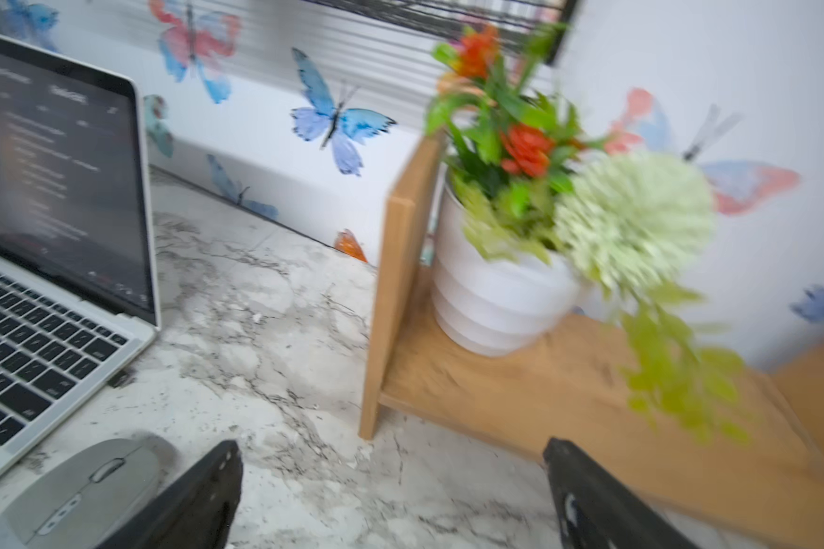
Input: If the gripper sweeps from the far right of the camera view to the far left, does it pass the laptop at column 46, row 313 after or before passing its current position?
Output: after
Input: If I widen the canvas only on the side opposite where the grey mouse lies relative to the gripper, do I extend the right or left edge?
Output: right
